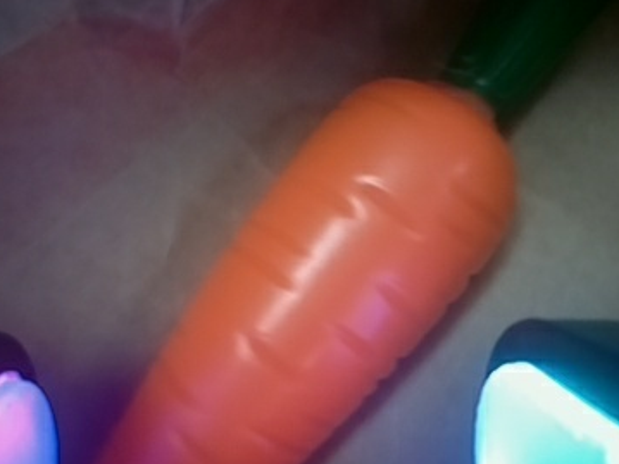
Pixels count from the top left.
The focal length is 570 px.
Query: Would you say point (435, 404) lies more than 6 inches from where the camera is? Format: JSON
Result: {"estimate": false}
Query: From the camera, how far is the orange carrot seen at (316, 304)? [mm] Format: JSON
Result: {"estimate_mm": 75}
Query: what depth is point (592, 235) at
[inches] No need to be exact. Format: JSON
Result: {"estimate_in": 4}
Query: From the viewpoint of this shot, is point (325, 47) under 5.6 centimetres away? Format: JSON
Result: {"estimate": false}
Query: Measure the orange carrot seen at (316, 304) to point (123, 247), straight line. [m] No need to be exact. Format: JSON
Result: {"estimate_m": 0.03}
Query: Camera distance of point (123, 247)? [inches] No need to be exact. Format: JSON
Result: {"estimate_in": 3}
